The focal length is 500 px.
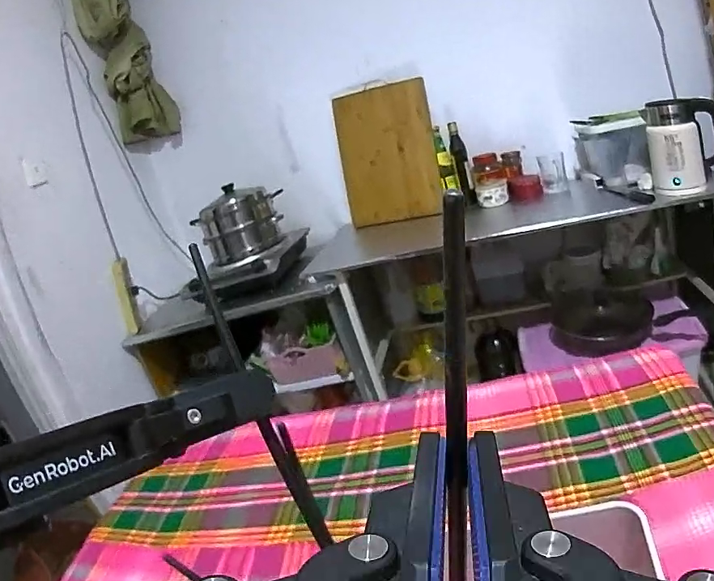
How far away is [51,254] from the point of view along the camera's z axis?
1.244 m

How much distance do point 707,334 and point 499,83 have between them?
39.16 inches

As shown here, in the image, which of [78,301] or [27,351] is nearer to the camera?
[27,351]

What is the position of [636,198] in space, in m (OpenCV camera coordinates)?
(0.677, -0.241, 1.075)

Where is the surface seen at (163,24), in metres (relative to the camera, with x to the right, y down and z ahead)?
(-0.764, -0.986, 1.582)

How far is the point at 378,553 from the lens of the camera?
0.244ft

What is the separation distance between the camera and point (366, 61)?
1525 millimetres

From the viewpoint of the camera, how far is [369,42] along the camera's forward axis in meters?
1.500

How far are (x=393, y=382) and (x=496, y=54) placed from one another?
1089 millimetres

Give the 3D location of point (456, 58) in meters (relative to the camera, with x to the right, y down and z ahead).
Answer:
(0.289, -0.748, 1.457)

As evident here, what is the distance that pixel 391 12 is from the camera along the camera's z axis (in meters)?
1.452

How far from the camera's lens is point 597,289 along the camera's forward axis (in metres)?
1.372

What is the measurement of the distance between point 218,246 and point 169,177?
20.41 inches

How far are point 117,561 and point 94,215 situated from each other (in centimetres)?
121.7

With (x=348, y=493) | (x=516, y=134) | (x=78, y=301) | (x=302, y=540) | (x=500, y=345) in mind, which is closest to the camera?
(x=302, y=540)

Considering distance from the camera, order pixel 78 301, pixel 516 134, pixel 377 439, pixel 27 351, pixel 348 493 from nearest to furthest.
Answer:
pixel 348 493
pixel 377 439
pixel 27 351
pixel 78 301
pixel 516 134

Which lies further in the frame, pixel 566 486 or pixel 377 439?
pixel 377 439

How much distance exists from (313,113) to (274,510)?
4.581 ft

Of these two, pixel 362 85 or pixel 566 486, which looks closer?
pixel 566 486

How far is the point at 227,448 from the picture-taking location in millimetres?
660

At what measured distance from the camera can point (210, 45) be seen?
159.6 centimetres

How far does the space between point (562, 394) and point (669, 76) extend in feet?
4.485

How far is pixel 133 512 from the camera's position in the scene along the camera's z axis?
57.3 centimetres
